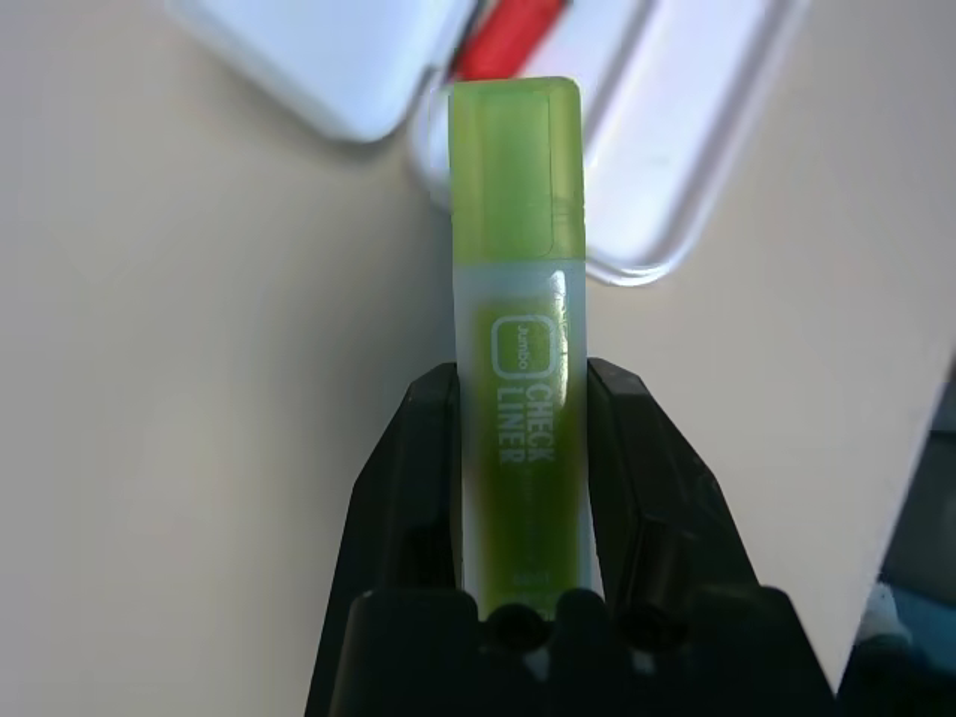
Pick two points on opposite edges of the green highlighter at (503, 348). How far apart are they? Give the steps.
Real span ≈ 2.4 cm
Opposite edges: (457, 350), (584, 347)
Span in pixels = √((584 - 457)² + (350 - 347)²) = 127 px
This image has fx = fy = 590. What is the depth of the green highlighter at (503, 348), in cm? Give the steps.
Distance from the camera = focal length × real span / span in pixels = 590 × 2.4 / 127 = 11.1 cm
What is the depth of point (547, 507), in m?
0.110
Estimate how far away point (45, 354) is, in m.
0.183
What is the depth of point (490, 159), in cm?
10.4
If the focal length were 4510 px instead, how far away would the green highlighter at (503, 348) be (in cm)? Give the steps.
Distance from the camera = focal length × real span / span in pixels = 4510 × 2.4 / 127 = 85.2 cm
